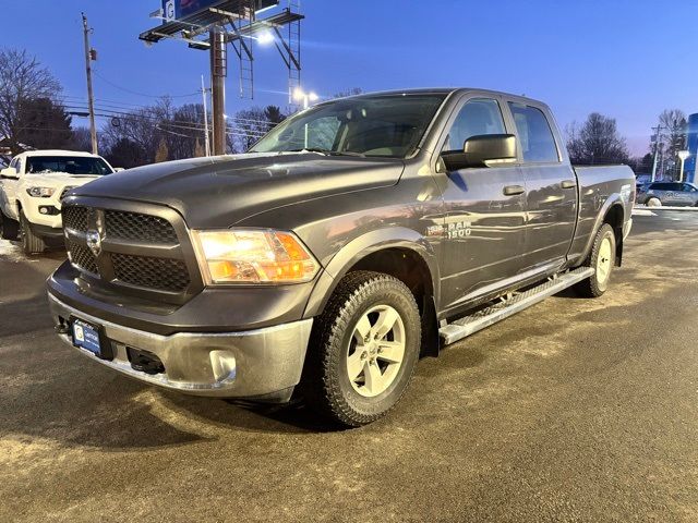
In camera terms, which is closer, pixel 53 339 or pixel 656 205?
pixel 53 339

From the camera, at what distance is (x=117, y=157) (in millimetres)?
75312

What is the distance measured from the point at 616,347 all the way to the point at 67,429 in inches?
156

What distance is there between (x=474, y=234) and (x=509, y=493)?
5.63ft

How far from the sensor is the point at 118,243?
8.89 ft

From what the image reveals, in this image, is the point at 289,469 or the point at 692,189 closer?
the point at 289,469

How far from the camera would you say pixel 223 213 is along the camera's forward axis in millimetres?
2512

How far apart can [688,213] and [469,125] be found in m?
22.5

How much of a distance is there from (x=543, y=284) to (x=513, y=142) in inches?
78.9

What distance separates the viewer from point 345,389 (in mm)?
2822

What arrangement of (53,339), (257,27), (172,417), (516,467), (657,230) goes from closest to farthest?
(516,467), (172,417), (53,339), (657,230), (257,27)

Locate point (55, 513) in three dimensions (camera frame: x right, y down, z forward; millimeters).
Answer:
(-1211, 1040, 2281)

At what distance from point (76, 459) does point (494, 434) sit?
212 cm

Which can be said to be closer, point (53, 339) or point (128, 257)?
point (128, 257)

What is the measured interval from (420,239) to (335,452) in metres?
1.25

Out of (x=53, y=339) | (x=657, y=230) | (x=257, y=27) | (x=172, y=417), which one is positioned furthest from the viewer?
(x=257, y=27)

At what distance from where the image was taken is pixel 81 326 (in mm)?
2891

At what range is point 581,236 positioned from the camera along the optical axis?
538cm

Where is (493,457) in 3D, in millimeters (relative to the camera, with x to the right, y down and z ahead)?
(708, 959, 2713)

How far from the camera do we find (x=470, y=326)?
3.67 m

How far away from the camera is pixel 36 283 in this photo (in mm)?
6945

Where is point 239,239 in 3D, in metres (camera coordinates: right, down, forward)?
(-0.49, -0.10, 2.48)

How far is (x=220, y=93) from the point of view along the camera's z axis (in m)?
23.6
